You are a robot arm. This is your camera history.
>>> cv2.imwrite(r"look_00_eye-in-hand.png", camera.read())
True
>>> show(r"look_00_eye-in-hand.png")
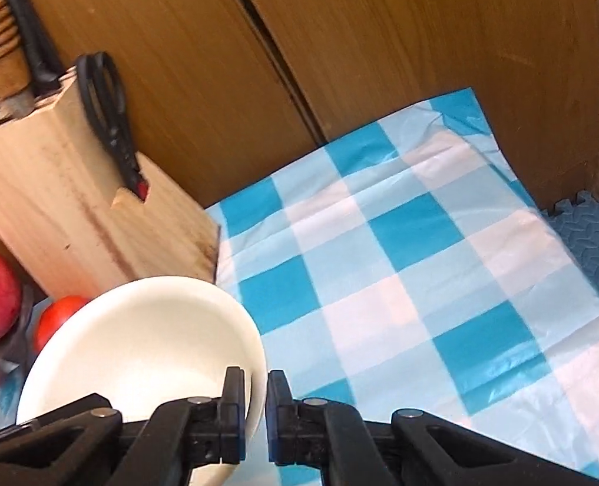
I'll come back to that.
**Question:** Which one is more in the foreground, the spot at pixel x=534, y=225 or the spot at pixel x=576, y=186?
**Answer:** The spot at pixel x=534, y=225.

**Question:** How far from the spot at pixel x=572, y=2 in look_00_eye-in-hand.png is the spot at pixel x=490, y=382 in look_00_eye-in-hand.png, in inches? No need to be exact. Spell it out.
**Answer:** Sixteen inches.

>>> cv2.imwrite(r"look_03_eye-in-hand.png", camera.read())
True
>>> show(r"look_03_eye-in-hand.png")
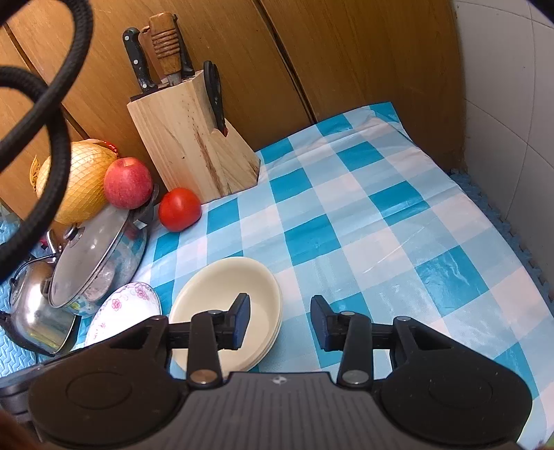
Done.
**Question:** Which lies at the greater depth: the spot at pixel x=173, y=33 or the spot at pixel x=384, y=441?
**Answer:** The spot at pixel x=173, y=33.

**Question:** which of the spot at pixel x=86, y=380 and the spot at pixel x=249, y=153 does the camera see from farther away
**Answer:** The spot at pixel x=249, y=153.

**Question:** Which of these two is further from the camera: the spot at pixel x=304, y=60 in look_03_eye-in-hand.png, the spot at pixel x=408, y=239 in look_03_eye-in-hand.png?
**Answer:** The spot at pixel x=304, y=60 in look_03_eye-in-hand.png.

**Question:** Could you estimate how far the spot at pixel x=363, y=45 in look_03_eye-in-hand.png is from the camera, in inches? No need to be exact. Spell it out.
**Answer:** Thirteen inches.

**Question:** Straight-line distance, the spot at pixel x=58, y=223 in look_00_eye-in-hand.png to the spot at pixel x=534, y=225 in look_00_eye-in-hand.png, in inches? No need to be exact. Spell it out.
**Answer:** Thirteen inches.

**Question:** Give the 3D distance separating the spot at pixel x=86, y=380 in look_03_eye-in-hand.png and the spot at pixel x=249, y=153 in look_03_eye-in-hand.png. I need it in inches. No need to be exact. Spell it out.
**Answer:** Sixteen inches.

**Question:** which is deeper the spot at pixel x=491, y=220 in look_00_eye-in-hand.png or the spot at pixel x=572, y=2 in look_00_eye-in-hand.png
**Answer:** The spot at pixel x=572, y=2 in look_00_eye-in-hand.png.

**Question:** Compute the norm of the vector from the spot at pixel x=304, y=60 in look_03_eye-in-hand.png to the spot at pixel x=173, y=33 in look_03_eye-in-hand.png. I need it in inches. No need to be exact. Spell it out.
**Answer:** Nine inches.

